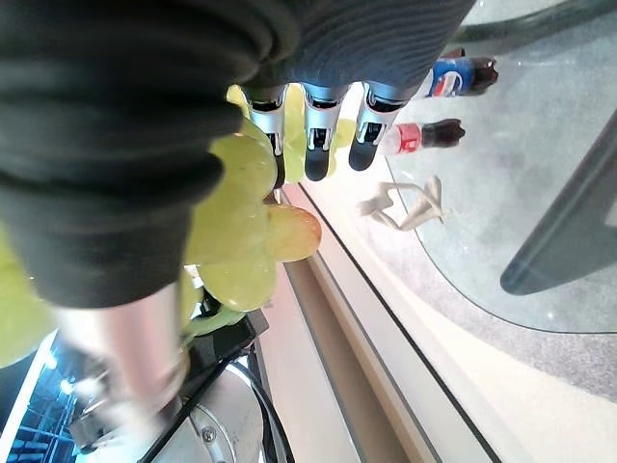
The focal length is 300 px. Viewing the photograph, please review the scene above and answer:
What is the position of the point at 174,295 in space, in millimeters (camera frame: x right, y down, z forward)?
(-28, 11, 70)

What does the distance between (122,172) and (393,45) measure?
6.9 centimetres

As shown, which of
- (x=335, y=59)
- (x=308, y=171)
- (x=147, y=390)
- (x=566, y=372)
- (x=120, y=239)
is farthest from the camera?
(x=566, y=372)

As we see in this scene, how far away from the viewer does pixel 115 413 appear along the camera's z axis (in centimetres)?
12.5

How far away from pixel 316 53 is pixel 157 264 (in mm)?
59

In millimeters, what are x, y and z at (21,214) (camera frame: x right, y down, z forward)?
(-37, -5, 41)

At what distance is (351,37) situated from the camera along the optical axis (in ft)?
0.222

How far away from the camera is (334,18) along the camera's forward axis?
0.060 m

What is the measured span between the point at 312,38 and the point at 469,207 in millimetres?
694

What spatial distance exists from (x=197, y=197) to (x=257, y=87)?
0.051 m

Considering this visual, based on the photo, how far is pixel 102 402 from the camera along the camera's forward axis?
0.362 ft

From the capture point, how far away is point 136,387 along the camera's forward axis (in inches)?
4.24

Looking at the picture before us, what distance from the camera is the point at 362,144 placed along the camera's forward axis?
15.8 cm

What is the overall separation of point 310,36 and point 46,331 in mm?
129

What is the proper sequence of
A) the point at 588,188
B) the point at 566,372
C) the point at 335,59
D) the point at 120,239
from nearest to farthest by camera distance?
the point at 120,239
the point at 335,59
the point at 588,188
the point at 566,372

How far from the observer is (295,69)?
0.077 meters

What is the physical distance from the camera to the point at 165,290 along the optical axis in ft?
0.220

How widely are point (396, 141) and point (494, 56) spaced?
0.659ft

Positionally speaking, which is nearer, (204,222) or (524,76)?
(204,222)

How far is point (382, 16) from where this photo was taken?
2.48 inches

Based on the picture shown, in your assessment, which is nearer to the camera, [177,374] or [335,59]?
[335,59]

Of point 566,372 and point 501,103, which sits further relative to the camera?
point 566,372

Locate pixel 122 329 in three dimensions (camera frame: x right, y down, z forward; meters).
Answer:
(-0.037, 0.017, 0.065)
